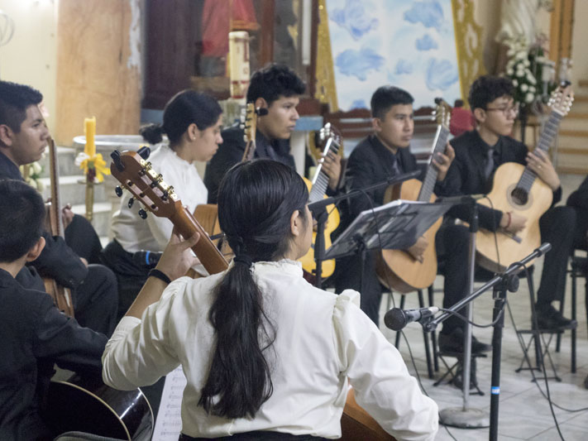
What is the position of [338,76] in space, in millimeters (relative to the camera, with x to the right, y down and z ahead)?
(387, -1248, 13057)

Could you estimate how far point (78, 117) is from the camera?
11519 mm

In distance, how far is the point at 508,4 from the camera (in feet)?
55.7

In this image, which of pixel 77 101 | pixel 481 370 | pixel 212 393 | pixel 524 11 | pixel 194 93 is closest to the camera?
pixel 212 393

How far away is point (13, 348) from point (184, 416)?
964mm

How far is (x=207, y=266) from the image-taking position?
12.6 ft

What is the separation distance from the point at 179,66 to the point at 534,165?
19.3ft

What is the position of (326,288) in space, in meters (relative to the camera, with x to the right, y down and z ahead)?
(0.17, 0.35, 7.80)

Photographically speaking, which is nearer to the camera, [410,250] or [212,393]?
[212,393]

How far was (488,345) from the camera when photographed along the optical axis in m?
7.58

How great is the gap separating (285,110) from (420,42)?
7.29 metres

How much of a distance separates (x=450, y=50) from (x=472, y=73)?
0.64 meters

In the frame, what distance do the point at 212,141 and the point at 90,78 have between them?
4.98m

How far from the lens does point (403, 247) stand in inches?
281

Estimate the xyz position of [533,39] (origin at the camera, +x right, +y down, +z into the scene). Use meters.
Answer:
(2.69, -2.03, 16.92)

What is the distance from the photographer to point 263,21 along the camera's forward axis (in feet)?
40.1

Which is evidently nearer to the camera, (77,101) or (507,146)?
(507,146)

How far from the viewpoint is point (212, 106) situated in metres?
6.62

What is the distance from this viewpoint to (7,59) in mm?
12387

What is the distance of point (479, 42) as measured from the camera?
15.7 metres

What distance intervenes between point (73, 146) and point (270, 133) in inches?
175

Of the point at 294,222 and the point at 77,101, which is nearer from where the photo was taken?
the point at 294,222

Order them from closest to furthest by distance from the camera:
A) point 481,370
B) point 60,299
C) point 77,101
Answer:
1. point 60,299
2. point 481,370
3. point 77,101
